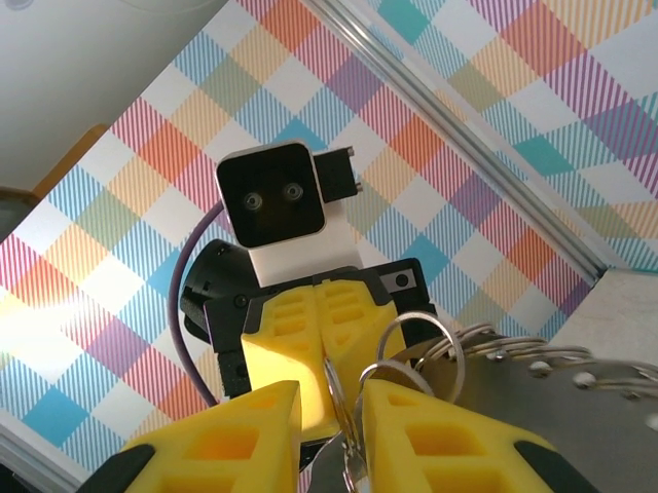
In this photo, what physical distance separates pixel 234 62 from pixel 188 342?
55.2 centimetres

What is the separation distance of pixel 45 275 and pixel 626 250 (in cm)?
109.9

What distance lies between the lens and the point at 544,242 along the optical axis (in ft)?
2.879

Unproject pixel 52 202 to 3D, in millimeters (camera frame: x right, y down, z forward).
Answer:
(-506, -84, 748)

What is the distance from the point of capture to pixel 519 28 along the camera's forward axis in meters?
0.534

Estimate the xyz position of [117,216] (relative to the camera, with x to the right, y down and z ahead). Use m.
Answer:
(-0.392, -0.060, 0.763)

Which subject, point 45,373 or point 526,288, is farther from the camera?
point 526,288

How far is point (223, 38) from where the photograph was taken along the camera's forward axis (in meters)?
0.775

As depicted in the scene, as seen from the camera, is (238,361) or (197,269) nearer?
(238,361)

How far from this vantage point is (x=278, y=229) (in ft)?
0.596

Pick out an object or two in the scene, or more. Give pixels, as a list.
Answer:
- keyring (514, 344)

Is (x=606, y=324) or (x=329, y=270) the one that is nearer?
(x=329, y=270)

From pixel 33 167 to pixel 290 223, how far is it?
2938 millimetres

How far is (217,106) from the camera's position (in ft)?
2.556

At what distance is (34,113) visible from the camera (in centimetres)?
214.5

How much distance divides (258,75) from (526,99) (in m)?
0.485

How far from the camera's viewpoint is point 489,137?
0.787m

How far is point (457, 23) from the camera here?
605mm
